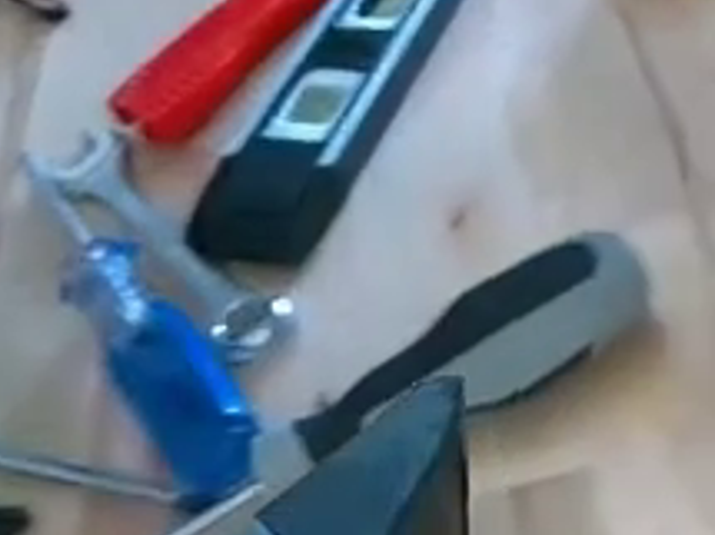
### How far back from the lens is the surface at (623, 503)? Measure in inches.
9.3 inches

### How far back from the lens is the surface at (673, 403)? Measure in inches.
9.7 inches

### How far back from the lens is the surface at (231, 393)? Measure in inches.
11.0 inches

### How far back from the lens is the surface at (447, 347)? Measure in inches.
9.9 inches

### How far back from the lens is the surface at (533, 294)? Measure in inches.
9.8 inches

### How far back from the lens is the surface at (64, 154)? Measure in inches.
15.9 inches

